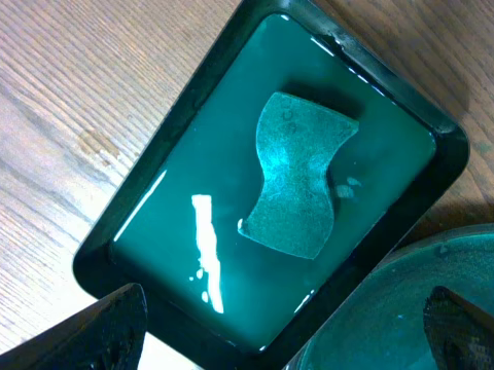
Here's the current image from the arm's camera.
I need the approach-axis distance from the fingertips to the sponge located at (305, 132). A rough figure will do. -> 7 in
